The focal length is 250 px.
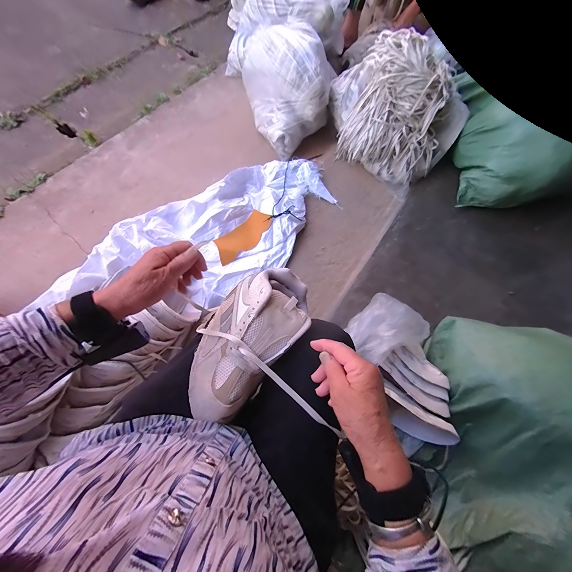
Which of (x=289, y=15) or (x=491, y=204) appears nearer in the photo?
(x=491, y=204)

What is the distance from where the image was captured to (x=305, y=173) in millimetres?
1013

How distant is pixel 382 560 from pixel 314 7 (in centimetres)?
163.6

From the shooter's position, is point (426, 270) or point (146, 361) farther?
point (426, 270)

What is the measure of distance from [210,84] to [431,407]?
65.39 inches

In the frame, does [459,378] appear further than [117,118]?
No

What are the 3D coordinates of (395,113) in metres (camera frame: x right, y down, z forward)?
(0.418, -0.654, 0.944)

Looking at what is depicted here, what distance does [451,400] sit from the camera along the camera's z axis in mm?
646

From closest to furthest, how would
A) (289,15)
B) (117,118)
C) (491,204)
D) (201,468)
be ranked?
1. (201,468)
2. (491,204)
3. (289,15)
4. (117,118)

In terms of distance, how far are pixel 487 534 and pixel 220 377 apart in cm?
70.0

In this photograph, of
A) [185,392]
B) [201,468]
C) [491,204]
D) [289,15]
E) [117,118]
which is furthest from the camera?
[117,118]

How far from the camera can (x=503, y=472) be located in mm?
587

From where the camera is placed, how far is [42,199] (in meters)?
0.97

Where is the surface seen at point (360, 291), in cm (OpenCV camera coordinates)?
(26.1, 1.8, 87.3)

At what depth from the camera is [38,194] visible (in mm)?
976

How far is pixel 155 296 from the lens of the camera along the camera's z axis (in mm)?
311

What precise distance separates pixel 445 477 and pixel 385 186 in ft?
3.34

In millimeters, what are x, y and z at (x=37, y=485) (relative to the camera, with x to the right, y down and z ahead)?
(-188, 151, 188)

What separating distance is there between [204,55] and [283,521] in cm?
204.4

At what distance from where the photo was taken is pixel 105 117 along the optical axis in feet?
4.12

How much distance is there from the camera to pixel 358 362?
0.929 ft

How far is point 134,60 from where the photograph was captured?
140.2cm

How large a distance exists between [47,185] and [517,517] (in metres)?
1.76
